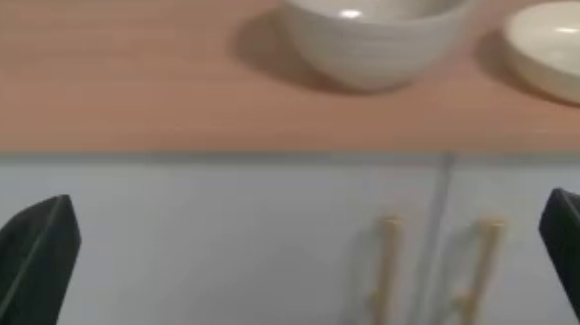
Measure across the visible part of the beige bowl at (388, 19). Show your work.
Real size ≈ 11.8 cm
Edge pixels: (285, 19), (464, 19)
Size in pixels = 464 - 285 = 179 px
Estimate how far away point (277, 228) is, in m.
0.502
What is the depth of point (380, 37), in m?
0.396
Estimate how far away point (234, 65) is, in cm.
48.5
